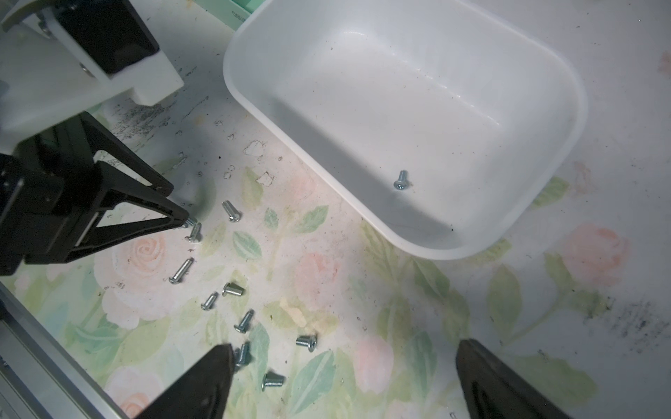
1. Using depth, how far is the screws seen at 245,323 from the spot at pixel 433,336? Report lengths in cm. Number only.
15.8
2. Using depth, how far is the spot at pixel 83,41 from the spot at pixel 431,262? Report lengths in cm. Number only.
24.1
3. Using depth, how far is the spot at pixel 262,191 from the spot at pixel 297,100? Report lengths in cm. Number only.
10.1
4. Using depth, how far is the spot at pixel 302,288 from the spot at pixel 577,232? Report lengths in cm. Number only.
23.3
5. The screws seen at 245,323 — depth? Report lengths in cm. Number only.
20.6
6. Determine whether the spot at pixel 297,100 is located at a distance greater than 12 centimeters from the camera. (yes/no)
yes
